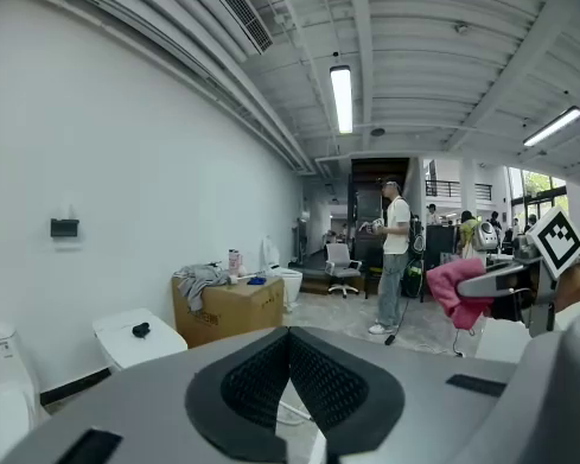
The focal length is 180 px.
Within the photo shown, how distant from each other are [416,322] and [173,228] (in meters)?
2.831

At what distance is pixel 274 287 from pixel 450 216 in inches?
159.06

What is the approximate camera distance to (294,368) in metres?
0.094

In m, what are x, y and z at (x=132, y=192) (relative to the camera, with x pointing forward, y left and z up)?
(1.001, 1.100, 0.286)

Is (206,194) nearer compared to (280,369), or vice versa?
(280,369)

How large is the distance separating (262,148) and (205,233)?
5.772ft

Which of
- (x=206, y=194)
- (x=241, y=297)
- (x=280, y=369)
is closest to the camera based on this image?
(x=280, y=369)

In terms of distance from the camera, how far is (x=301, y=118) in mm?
2573

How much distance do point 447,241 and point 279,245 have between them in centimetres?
328.8

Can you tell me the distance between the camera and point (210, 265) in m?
1.665

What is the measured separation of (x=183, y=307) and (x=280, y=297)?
2.680 ft

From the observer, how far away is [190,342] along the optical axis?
4.104 feet

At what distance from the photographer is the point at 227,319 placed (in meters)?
1.095

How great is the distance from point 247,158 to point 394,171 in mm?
3202

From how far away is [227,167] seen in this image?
6.422 ft

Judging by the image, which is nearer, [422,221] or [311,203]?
[422,221]

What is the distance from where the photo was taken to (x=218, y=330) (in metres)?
1.124

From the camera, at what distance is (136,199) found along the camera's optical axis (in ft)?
3.404

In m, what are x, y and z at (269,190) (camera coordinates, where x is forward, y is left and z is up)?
(2.978, 0.341, 0.705)

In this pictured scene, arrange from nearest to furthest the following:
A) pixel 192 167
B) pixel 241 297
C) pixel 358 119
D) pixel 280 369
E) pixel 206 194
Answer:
1. pixel 280 369
2. pixel 241 297
3. pixel 192 167
4. pixel 206 194
5. pixel 358 119

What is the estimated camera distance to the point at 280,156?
11.083ft

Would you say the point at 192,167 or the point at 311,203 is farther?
the point at 311,203

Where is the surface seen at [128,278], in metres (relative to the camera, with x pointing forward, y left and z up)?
(0.969, 1.124, -0.311)
